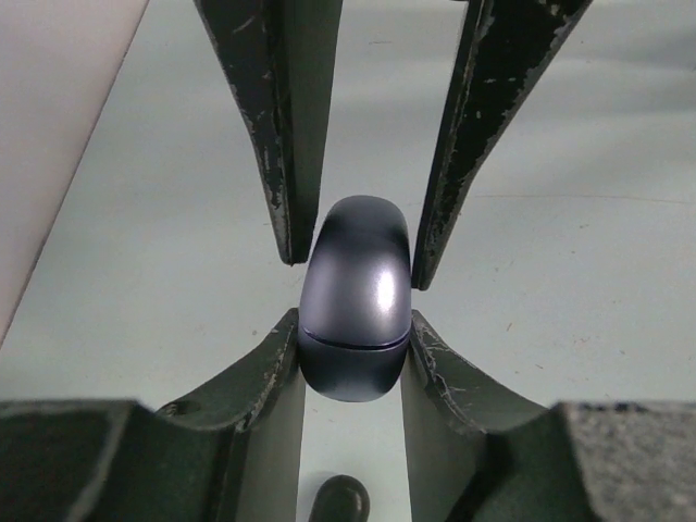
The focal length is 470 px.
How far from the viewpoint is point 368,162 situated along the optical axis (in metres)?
0.455

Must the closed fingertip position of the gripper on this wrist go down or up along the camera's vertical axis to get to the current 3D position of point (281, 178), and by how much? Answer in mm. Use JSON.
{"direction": "up", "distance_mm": 38}

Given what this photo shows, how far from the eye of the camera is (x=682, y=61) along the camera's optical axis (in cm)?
43.5

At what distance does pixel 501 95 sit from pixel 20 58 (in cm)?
53.6

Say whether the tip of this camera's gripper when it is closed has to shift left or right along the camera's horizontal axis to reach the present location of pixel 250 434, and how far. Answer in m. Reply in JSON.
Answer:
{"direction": "left", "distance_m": 0.018}

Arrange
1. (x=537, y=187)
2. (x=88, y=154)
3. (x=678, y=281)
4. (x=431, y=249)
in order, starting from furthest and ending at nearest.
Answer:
(x=88, y=154)
(x=537, y=187)
(x=678, y=281)
(x=431, y=249)

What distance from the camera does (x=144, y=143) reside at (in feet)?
1.703

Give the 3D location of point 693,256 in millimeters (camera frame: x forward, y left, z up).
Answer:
(365, -278, 4)

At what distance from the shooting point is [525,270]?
1.263ft

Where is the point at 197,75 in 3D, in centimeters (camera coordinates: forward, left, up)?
(54.4, 17.4, 21.4)

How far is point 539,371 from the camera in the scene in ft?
1.158

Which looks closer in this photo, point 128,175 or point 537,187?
point 537,187

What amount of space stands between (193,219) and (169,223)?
0.025 m

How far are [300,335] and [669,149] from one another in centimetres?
42.9

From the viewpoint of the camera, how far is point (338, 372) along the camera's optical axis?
11.4 cm

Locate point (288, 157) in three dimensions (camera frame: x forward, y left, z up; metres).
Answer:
(0.103, 0.013, 0.023)

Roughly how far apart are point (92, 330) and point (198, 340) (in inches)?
4.26

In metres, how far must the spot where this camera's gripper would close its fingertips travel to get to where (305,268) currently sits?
0.277

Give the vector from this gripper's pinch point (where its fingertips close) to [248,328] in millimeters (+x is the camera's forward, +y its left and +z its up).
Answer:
(262, 90, -40)

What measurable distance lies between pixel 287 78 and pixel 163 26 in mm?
601

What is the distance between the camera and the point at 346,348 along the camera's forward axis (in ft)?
0.368

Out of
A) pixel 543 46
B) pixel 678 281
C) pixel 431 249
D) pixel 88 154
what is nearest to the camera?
pixel 543 46

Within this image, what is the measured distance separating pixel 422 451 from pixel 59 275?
1.568ft

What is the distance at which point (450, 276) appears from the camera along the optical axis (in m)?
0.395

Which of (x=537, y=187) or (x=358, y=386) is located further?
(x=537, y=187)

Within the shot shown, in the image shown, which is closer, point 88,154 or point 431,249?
point 431,249

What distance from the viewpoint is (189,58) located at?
0.558 meters
